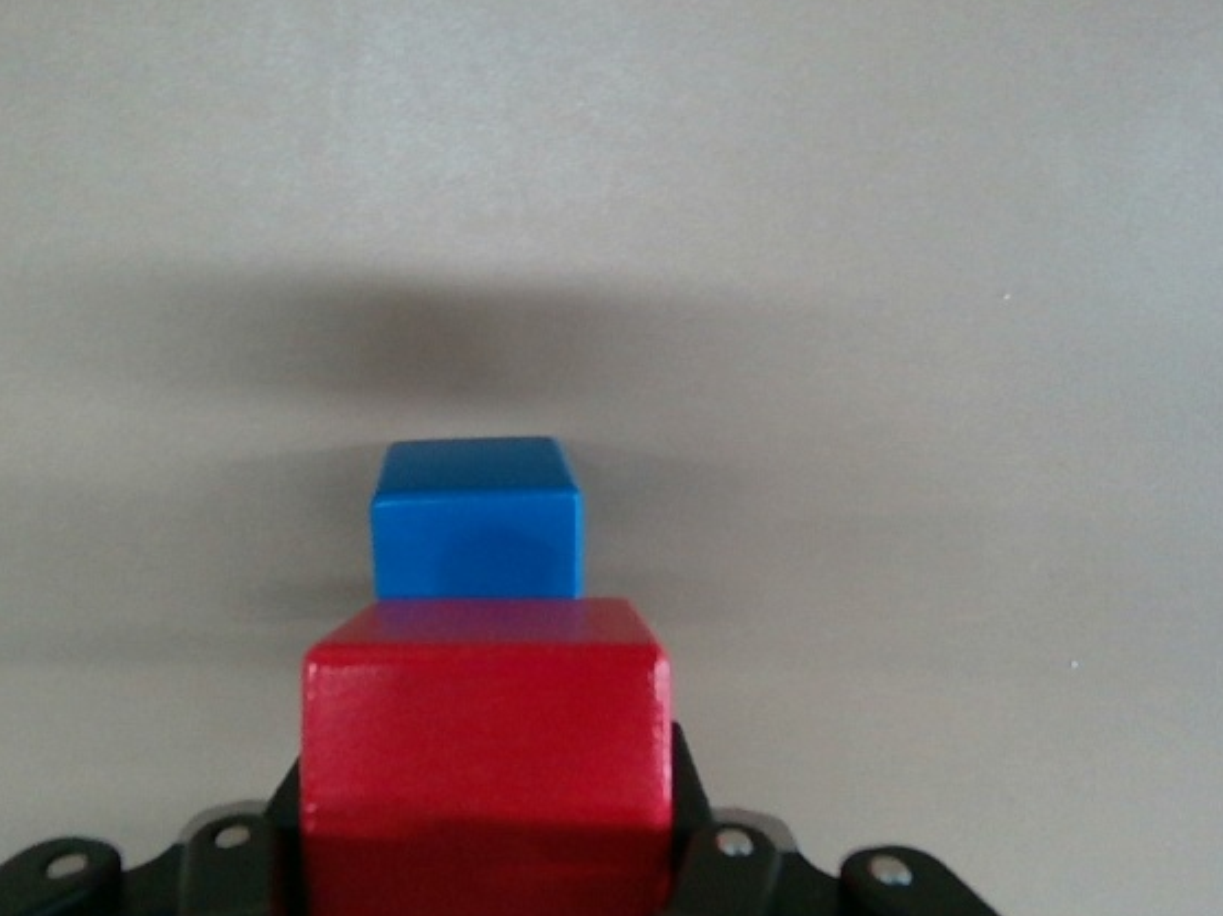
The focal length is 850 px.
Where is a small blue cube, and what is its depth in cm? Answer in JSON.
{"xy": [477, 517], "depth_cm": 20.1}
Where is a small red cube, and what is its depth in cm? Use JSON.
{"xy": [486, 772], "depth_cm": 11.9}
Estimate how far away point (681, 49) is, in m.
0.22
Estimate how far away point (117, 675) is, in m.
0.25
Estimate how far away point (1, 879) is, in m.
0.10
